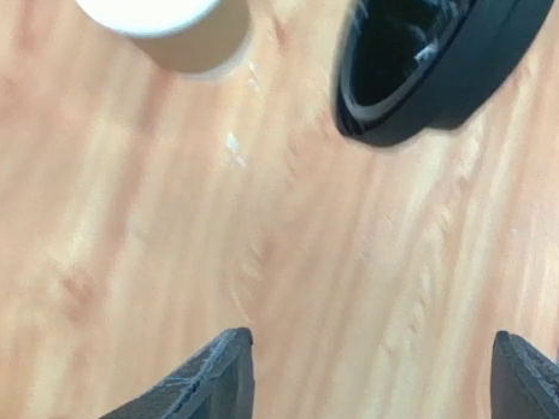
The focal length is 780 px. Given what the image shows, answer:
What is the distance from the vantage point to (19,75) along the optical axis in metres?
0.514

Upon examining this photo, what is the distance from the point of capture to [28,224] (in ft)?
1.596

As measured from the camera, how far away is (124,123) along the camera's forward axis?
19.34 inches

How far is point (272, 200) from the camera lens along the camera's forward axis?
0.461 meters

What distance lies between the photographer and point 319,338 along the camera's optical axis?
43.4cm

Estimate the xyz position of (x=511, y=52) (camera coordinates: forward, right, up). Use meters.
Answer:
(0.169, 0.051, 0.034)

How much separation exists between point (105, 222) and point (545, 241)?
0.255 m

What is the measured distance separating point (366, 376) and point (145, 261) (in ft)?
0.476

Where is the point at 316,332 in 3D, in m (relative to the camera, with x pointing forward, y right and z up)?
(0.436, 0.021, -0.069)

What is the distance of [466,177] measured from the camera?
0.441 meters

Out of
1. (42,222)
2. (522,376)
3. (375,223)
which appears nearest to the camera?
(522,376)

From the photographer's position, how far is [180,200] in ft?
1.548

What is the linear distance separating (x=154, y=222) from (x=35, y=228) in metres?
0.073

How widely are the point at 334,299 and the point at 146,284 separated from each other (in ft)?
0.360

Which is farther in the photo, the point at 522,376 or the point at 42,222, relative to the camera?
the point at 42,222

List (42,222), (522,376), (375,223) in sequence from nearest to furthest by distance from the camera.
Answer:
(522,376) → (375,223) → (42,222)

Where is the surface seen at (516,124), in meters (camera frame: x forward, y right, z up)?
(0.443, 0.137, 0.049)

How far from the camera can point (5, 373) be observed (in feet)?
1.526

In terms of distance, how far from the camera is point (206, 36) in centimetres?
43.2

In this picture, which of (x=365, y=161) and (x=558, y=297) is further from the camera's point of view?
(x=365, y=161)

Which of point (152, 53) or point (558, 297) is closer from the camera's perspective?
point (558, 297)

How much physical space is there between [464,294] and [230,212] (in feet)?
0.469

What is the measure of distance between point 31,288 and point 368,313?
0.198m
